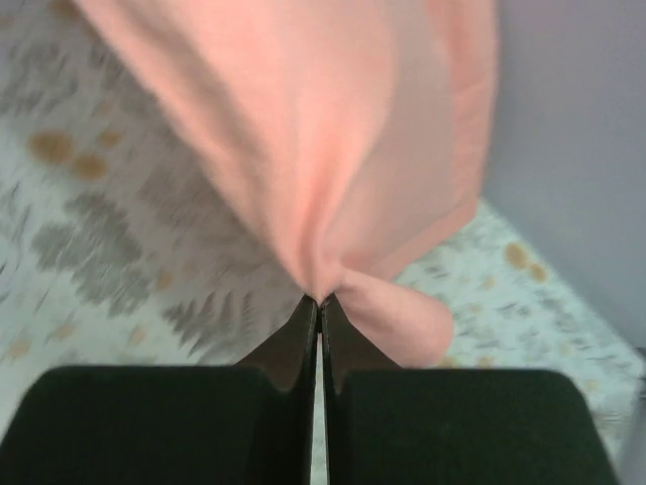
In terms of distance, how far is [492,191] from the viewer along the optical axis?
22.31 inches

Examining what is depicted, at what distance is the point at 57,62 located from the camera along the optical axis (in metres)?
0.430

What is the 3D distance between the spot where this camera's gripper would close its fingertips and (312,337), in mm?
51

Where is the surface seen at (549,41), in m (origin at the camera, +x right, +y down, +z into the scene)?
(0.235, -0.213, 0.407)

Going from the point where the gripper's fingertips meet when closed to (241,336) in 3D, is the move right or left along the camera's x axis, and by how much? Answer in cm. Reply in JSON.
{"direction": "left", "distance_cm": 8.2}

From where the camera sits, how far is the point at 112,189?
1.336ft

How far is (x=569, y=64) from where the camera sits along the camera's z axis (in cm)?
40.9

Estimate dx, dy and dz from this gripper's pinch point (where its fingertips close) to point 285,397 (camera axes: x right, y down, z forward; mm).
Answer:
(-3, -3, -107)

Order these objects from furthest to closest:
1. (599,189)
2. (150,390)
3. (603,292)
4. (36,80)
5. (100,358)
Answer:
(603,292) → (599,189) → (36,80) → (100,358) → (150,390)

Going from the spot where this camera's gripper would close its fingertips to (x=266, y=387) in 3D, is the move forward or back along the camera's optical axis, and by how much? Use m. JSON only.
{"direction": "back", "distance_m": 0.108}

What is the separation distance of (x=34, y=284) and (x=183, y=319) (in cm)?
13.5

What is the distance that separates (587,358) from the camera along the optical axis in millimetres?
537

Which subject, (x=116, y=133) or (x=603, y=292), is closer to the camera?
(x=116, y=133)

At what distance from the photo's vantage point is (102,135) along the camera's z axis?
0.420 metres

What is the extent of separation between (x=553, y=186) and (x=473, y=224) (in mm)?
108

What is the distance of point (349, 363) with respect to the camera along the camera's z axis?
3.16 inches

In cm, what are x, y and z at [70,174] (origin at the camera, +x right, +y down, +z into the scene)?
(-25.7, -7.4, 39.8)

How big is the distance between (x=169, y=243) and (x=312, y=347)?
0.356 metres

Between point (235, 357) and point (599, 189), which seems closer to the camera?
point (235, 357)

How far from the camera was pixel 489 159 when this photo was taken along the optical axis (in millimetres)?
537

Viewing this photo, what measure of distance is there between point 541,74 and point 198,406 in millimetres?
514

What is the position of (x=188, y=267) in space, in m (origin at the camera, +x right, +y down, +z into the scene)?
(-0.139, 0.021, 0.408)

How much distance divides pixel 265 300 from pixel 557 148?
388 millimetres

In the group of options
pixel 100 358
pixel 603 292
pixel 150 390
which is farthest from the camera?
pixel 603 292

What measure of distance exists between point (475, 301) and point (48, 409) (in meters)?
0.526

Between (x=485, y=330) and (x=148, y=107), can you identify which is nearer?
(x=148, y=107)

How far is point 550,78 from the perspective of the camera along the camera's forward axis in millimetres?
428
